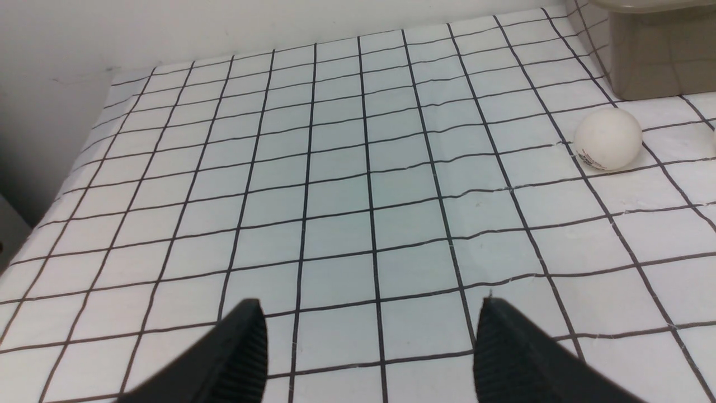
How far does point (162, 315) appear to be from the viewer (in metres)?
0.314

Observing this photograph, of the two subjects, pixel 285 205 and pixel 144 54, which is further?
pixel 144 54

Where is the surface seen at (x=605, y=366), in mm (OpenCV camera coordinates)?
(117, 76, 243)

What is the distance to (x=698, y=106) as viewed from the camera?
1.214ft

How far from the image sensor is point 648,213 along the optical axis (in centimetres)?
30.6

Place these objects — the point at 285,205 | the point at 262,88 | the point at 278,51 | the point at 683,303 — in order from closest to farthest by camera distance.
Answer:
the point at 683,303, the point at 285,205, the point at 262,88, the point at 278,51

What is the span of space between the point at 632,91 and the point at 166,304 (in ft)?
1.185

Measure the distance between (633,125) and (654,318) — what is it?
0.422ft

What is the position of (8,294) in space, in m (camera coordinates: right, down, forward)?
(-0.243, 0.060, 0.349)

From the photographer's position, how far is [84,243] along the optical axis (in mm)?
377

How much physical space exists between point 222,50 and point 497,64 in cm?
31.2

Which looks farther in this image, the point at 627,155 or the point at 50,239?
the point at 50,239

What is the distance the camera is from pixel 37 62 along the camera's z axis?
0.603 m

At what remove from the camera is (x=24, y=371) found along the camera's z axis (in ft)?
0.981

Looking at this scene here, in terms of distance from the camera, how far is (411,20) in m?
0.549

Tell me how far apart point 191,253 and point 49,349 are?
100 mm

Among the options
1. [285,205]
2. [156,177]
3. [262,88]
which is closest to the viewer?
[285,205]

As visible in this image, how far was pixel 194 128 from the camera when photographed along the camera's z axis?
474 millimetres

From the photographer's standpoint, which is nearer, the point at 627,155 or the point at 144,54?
the point at 627,155

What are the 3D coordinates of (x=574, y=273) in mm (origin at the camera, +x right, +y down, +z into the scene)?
(120, 37, 284)

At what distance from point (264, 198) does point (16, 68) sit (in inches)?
17.40

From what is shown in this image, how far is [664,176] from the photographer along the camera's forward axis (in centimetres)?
32.5

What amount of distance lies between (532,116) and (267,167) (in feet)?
0.701
